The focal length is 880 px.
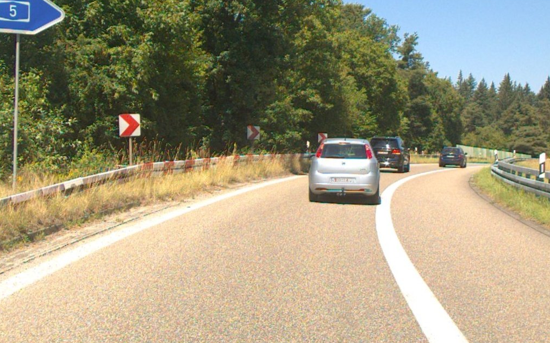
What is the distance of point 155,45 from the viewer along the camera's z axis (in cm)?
2628

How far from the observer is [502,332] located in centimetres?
690

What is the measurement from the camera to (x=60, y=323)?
6.67 meters

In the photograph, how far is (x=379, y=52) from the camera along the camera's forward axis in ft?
259

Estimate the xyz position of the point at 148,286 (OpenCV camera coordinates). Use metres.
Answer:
(-1.19, 1.03, 8.32)

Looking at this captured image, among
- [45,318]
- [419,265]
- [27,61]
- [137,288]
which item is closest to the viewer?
[45,318]

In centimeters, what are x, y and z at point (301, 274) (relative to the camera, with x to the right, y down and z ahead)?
(29, 104, 934)

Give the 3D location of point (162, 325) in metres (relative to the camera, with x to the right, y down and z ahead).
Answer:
(-0.88, 1.14, 6.86)

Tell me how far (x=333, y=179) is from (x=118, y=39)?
32.8 feet

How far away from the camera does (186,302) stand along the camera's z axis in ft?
25.1

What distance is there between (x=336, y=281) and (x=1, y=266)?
11.5 feet

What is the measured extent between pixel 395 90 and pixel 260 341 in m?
74.5

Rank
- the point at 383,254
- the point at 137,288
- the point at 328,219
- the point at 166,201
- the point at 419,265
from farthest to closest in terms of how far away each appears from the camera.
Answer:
the point at 166,201 > the point at 328,219 > the point at 383,254 > the point at 419,265 > the point at 137,288

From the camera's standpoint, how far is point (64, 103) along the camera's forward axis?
21.3 metres

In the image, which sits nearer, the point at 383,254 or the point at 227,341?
the point at 227,341

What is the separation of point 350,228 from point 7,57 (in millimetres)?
11193

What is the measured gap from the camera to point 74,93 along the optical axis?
2404 cm

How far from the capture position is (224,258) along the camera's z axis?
33.8ft

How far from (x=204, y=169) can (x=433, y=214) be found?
8.00m

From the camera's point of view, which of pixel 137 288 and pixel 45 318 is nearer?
pixel 45 318

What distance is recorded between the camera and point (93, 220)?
45.5 feet

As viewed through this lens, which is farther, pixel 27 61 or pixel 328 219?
pixel 27 61

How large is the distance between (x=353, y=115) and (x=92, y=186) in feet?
196
